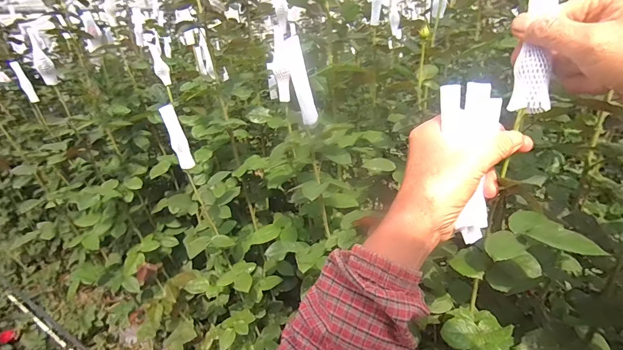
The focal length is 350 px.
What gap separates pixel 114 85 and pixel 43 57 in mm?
360

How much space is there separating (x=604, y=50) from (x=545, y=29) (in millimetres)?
44

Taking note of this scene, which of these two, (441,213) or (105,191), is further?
(105,191)

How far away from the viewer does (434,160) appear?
286 mm

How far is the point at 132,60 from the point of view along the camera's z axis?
101.2 centimetres

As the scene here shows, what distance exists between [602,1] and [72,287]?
2.158 m

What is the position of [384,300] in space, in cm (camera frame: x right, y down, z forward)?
(5.4, 9.2, 25.7)

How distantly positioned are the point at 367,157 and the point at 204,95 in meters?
0.400

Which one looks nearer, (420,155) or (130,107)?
(420,155)

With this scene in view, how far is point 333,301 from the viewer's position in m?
0.275

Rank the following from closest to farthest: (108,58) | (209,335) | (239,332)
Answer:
1. (239,332)
2. (209,335)
3. (108,58)

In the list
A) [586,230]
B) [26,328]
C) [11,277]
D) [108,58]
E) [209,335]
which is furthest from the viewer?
[11,277]

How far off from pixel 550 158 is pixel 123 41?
3.538 ft

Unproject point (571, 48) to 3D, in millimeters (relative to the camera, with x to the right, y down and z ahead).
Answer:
(187, -91, 251)

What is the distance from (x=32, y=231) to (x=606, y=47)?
7.136ft

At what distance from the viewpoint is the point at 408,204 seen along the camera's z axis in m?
0.282

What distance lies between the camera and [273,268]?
86.0 centimetres

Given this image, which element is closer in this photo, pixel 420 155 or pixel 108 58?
pixel 420 155

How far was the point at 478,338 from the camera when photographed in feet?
1.261

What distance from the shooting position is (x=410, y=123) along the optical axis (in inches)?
21.28

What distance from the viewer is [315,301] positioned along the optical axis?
30.5 cm

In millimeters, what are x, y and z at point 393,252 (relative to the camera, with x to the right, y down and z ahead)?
(65, 62, 277)

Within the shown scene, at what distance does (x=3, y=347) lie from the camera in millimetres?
1575
